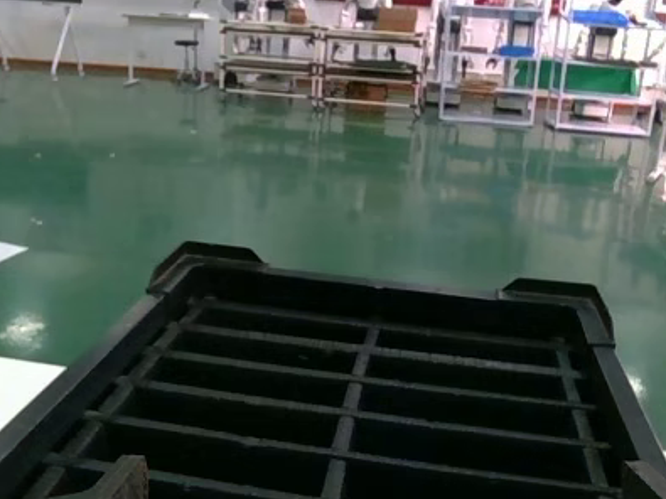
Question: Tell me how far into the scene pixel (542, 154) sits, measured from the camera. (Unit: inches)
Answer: 195 in.

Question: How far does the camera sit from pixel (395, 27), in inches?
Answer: 224 in.

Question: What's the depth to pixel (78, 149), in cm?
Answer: 436 cm.

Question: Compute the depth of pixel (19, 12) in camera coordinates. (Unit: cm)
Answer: 666 cm.

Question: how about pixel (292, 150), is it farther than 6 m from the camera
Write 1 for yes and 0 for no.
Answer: 0

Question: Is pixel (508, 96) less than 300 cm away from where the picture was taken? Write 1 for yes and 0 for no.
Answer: 0

